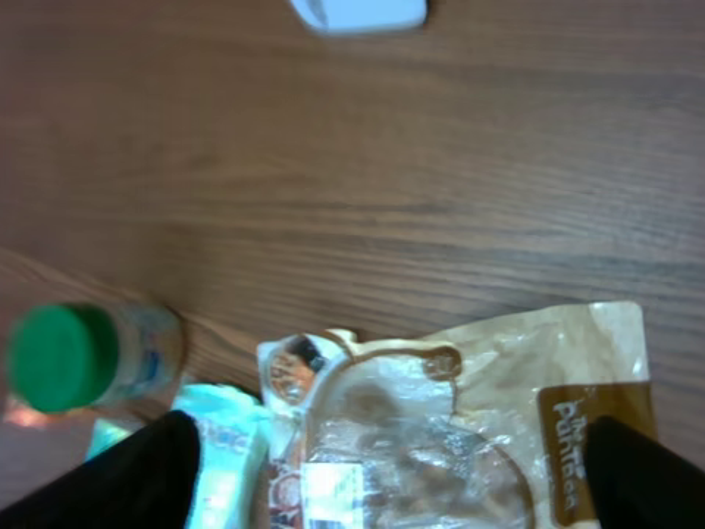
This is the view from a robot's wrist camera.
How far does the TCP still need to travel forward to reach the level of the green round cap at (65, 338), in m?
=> around 0.161 meters
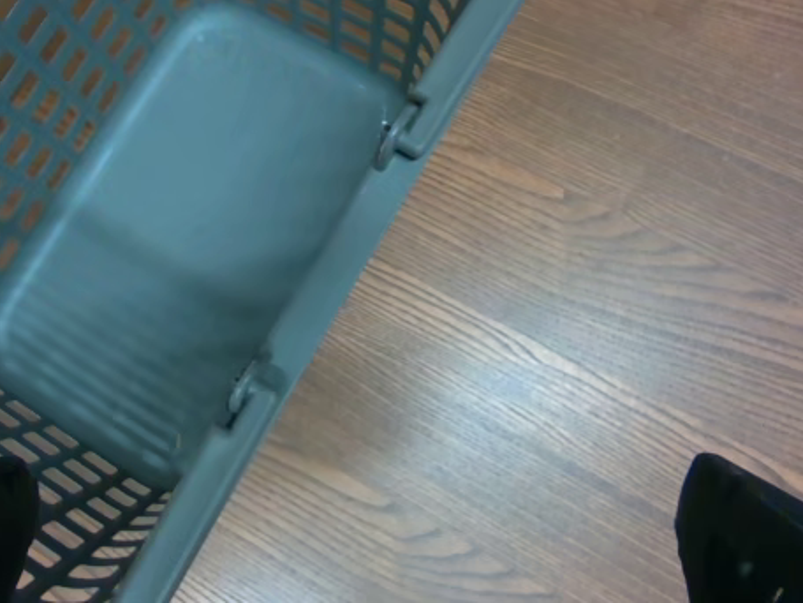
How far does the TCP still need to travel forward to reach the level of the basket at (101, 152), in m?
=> around 0.399 meters
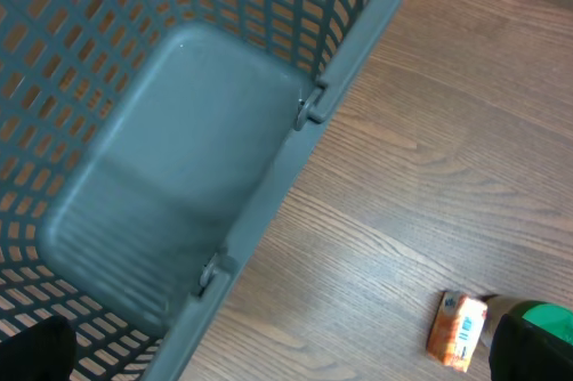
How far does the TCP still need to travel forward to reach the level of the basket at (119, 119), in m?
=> around 0.395 meters
